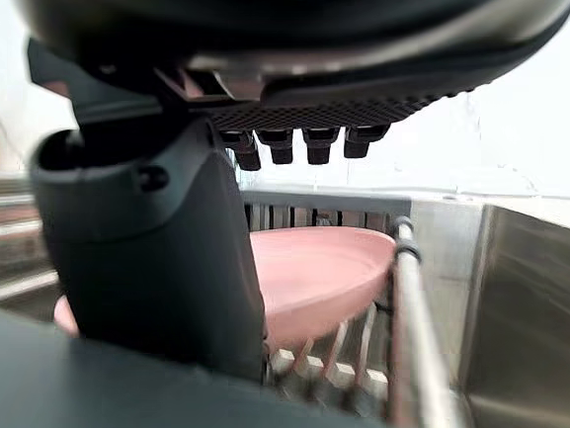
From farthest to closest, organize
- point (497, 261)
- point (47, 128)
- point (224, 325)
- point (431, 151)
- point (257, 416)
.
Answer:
point (47, 128) → point (431, 151) → point (497, 261) → point (224, 325) → point (257, 416)

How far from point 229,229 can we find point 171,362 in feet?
0.090

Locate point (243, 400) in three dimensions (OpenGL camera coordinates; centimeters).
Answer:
(-0.6, -2.5, -4.0)

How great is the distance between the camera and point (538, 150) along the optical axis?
0.359 m

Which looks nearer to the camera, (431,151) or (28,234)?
(28,234)

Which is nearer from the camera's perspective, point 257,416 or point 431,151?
point 257,416

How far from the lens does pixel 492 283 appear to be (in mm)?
261

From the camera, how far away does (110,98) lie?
0.175 ft

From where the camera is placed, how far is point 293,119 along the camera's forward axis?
8.1 cm

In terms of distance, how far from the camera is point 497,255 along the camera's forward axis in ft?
0.840

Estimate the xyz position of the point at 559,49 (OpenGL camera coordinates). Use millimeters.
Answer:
(329, 197, -342)

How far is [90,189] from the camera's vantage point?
0.155 feet

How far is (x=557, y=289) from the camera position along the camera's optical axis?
18.0cm

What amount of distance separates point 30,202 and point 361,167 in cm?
36.8

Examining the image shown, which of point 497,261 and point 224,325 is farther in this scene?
point 497,261

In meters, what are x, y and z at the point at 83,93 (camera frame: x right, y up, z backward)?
(-0.035, 0.021, -0.053)

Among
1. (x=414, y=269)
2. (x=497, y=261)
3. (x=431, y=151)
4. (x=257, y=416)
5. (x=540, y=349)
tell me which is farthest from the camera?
(x=431, y=151)

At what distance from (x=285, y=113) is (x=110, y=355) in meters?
0.062

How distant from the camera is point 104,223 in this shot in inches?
1.91

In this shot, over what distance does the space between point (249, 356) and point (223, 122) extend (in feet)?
0.193

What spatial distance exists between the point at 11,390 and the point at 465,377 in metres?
0.352

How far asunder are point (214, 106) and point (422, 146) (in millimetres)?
397

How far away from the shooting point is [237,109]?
71mm
